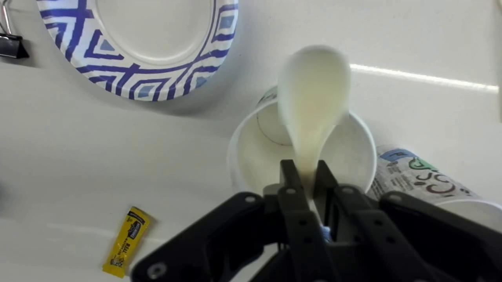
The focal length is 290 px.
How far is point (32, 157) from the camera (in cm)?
31.0
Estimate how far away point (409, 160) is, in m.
0.240
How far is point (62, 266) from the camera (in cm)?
37.0
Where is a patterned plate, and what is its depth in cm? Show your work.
Location: (105, 41)
Edge pixels: (60, 50), (228, 50)
Apparent size = 228 - 60 = 168 px
Physical size: about 13.1 cm
Distance from the camera = focal length * physical size / apparent size = 290 * 13.1 / 168 = 22.6 cm
